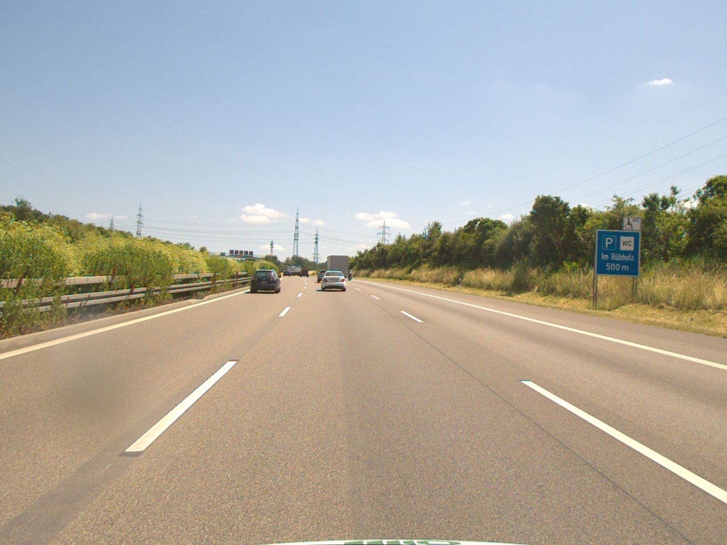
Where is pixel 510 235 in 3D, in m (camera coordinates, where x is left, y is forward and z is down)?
(-13.34, 66.36, -3.17)

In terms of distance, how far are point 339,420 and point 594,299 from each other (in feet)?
93.8

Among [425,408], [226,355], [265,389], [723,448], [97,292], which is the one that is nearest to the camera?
[723,448]

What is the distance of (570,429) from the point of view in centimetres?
733

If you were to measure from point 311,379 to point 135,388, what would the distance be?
241 centimetres

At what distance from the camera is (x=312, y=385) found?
9818 mm

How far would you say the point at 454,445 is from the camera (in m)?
6.53

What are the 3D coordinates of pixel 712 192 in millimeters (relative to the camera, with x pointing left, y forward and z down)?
(-16542, 34779, -3629)

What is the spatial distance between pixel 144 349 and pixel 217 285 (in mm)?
28161

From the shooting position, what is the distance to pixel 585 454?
632 centimetres

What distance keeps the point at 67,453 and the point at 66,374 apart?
4.79 meters

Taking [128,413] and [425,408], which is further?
[425,408]

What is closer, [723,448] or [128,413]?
[723,448]

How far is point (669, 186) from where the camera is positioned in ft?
126

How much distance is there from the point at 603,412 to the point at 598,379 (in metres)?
2.81

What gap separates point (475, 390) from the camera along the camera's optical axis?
9.53 m

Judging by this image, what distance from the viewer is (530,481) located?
18.0 feet

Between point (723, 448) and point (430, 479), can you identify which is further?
point (723, 448)

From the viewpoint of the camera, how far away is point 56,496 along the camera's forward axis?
491cm

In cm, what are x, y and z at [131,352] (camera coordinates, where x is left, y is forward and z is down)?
(423, 1339, 139)

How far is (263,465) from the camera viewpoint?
19.1ft

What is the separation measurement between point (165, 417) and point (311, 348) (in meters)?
6.93

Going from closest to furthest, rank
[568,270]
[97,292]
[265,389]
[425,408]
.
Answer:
[425,408]
[265,389]
[97,292]
[568,270]
